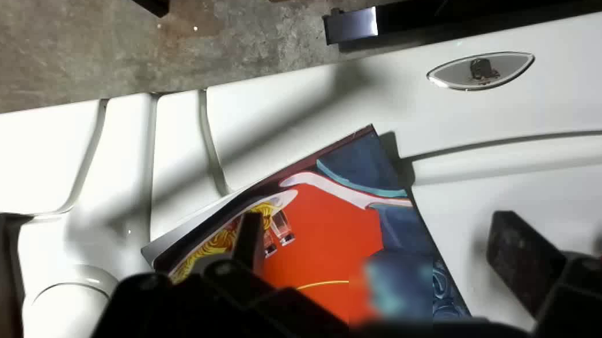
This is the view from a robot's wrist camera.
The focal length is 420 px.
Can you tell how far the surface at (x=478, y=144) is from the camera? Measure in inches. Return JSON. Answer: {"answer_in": 15.8}
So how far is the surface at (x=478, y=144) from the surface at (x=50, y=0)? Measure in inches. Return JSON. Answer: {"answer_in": 65.8}
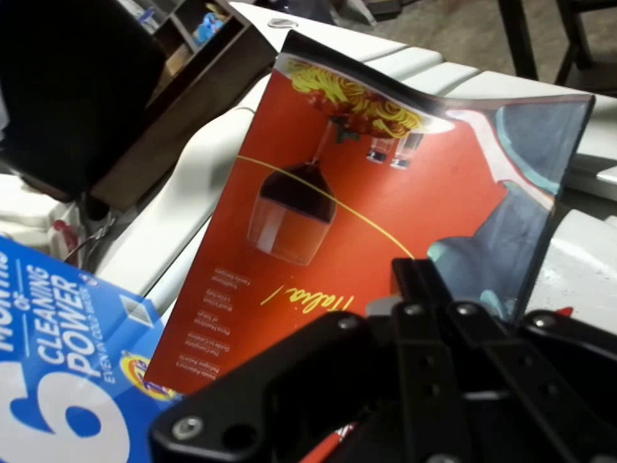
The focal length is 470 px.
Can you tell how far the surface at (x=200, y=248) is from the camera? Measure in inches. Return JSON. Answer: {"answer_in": 13.9}
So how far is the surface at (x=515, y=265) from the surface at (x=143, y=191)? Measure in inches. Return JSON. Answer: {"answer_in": 21.0}
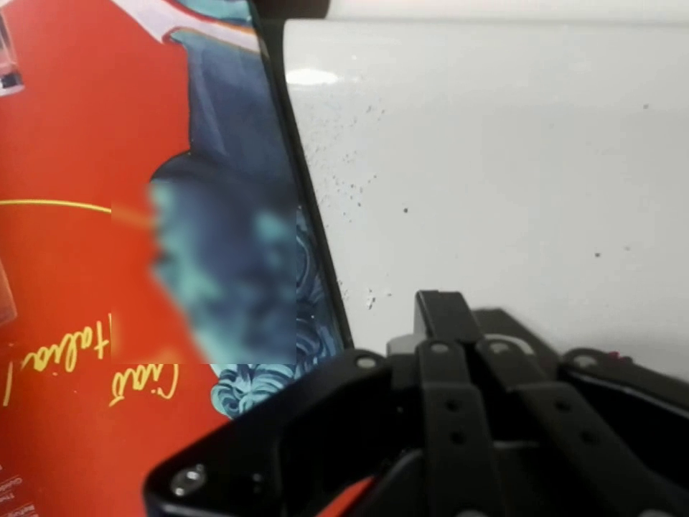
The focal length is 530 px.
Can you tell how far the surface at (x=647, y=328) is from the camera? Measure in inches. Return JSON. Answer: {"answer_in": 6.9}
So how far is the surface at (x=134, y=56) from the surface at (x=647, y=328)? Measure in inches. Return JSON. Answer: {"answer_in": 8.5}
